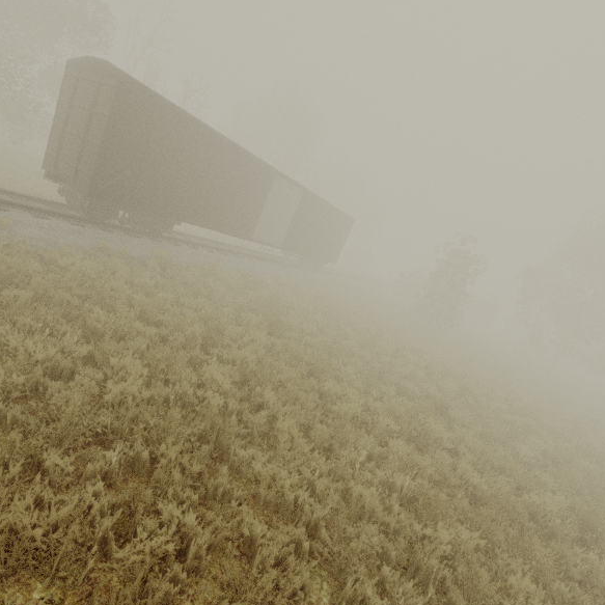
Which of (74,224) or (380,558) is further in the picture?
(74,224)

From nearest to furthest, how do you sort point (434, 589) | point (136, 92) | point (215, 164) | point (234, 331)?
1. point (434, 589)
2. point (234, 331)
3. point (136, 92)
4. point (215, 164)

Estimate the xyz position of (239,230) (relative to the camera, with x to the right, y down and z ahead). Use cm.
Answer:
(-305, -344, 1576)

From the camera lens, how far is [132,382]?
4.63 metres

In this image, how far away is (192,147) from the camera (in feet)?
39.1

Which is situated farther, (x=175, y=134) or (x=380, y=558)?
(x=175, y=134)

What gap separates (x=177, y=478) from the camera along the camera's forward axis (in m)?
3.55

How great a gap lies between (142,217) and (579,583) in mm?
14188

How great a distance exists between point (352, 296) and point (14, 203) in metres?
18.6

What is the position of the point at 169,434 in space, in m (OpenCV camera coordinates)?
(-1.74, 1.72, 4.34)

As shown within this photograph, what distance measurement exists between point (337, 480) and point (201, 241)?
14.7 meters

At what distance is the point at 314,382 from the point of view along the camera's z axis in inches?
301

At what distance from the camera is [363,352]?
10885 mm

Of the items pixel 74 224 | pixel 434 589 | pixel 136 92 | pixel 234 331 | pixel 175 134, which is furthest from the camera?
pixel 175 134

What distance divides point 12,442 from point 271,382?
412cm

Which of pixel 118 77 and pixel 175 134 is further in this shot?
pixel 175 134

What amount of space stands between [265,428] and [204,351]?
9.48 ft

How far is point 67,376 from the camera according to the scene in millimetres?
4874

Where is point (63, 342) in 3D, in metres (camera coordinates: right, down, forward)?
(-3.85, 0.65, 5.27)

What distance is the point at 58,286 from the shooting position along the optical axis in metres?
6.83

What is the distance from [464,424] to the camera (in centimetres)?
957
